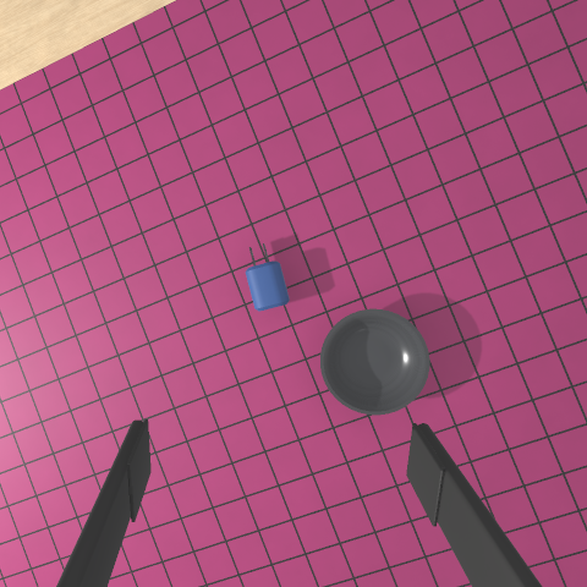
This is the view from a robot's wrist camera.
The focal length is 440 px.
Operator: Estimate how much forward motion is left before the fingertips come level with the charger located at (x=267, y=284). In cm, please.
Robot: 25.8 centimetres
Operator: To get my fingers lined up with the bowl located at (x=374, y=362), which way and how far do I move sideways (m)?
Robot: 0.105 metres to the right
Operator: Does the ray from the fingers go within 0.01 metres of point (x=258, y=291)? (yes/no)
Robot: No
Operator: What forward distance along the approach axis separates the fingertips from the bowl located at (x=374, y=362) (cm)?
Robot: 25.1 centimetres
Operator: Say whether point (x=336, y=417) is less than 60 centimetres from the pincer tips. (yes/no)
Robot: Yes
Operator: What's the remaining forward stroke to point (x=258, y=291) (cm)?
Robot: 25.7 centimetres
